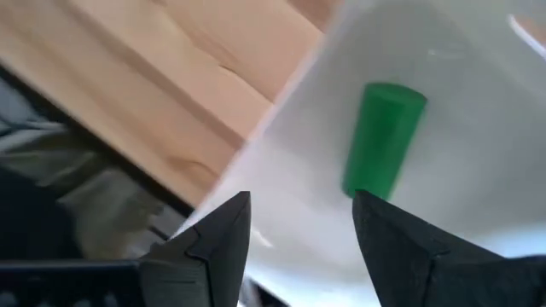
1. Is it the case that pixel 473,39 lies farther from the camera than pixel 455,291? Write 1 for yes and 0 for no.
1
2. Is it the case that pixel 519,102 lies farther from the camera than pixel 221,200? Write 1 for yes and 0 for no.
0
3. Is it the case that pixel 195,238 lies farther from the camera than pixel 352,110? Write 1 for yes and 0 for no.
0
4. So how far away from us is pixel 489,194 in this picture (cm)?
Depth: 15.9 cm.
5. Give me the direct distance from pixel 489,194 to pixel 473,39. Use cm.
That's roughly 8.8 cm.
